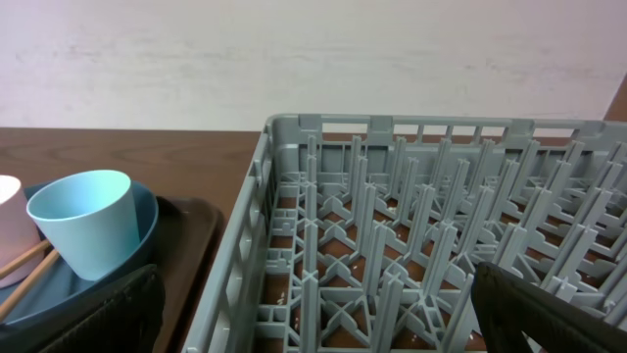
Compute the depth of the blue plate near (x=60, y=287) in camera coordinates.
Answer:
28.7 cm.
Compute the depth of the pink cup near (x=18, y=229) in camera coordinates.
Answer:
27.5 cm.
Compute the depth of the light blue cup near (x=90, y=243) in camera coordinates.
Answer:
26.3 cm.
Exercise: find the lateral displacement from the fingertips to the light blue cup near (x=90, y=243).
Answer:
Left: 18.5 cm.
